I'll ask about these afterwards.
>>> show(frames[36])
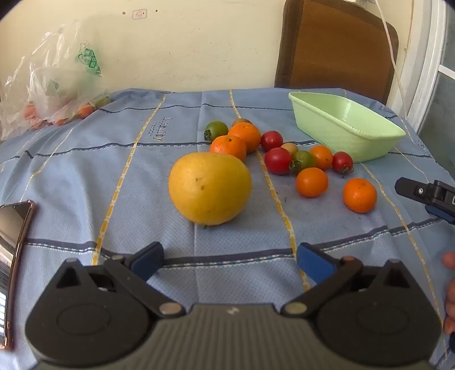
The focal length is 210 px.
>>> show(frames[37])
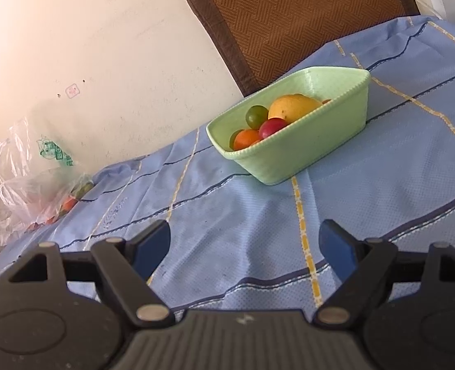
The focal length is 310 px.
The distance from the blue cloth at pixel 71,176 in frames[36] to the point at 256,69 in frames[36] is 17.4 in.
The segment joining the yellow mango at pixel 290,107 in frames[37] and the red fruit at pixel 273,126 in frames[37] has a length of 1.1 in.
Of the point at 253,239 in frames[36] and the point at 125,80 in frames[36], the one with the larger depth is the point at 125,80 in frames[36].
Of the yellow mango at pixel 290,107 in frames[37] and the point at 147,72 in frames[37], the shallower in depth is the yellow mango at pixel 290,107 in frames[37].
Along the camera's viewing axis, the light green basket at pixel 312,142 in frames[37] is 10.8 in out.
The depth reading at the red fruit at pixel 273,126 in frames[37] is 10.6 in.
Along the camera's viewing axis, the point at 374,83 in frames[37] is 14.3 in out.
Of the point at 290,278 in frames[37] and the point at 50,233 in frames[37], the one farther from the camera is the point at 50,233 in frames[37].
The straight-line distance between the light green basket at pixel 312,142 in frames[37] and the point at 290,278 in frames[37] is 5.2 in.
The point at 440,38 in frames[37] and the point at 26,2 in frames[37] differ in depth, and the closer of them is the point at 440,38 in frames[37].
